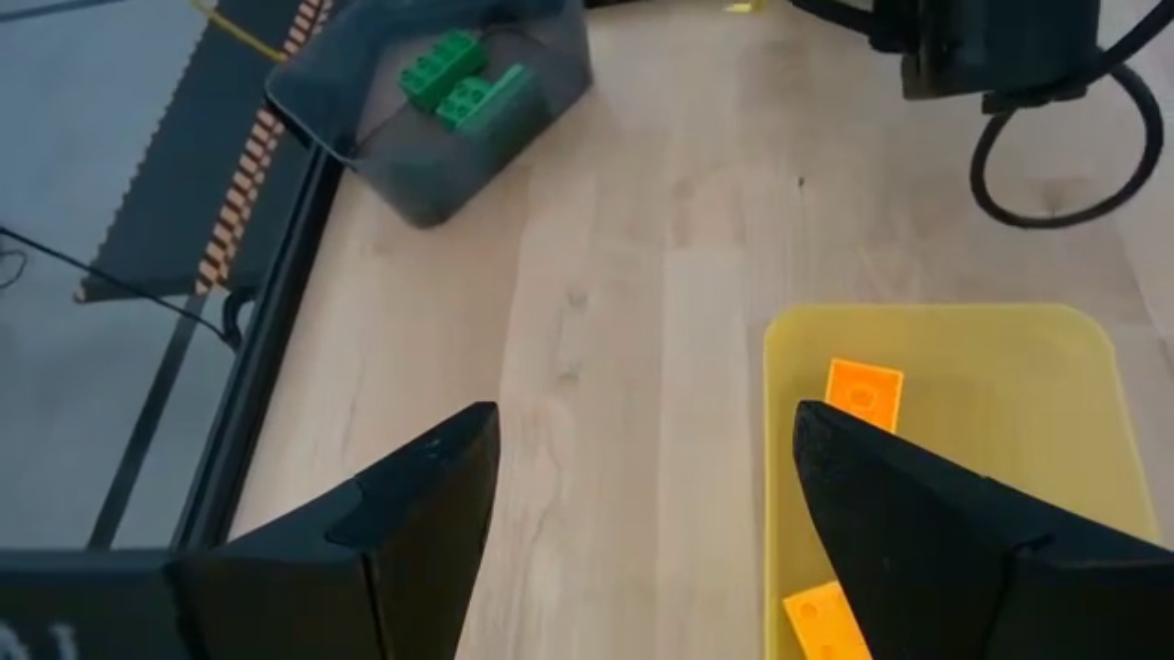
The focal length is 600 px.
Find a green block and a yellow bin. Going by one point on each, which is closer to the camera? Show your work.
Green block: at (450, 63), depth ≈ 43.0 cm
Yellow bin: at (1013, 404), depth ≈ 27.1 cm
Compare the depths: 27.1 < 43.0
Closer: yellow bin
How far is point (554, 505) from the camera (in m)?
0.30
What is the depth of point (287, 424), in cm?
36.3
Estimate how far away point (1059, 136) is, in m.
0.32
